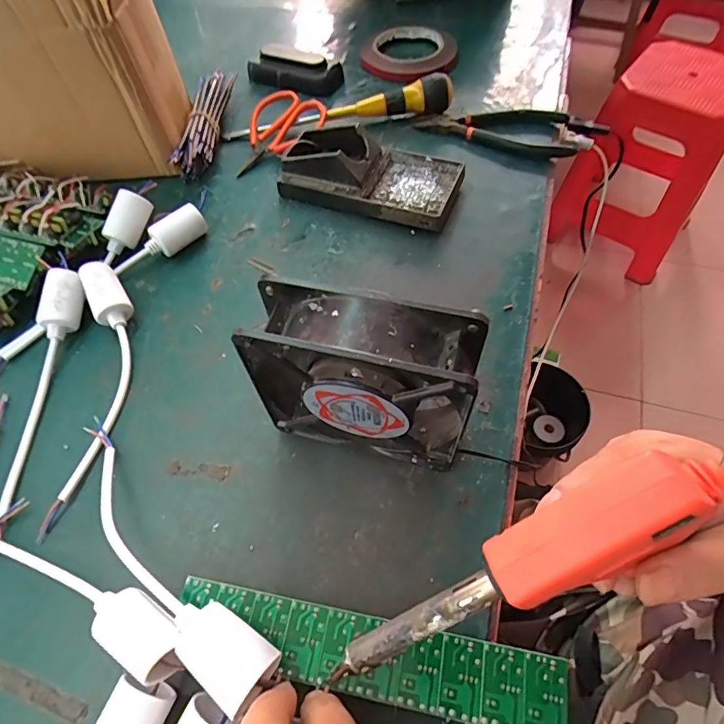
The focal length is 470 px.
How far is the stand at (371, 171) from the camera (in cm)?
43.2
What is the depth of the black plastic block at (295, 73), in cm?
54.8
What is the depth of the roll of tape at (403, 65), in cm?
56.2
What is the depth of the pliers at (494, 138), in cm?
47.8
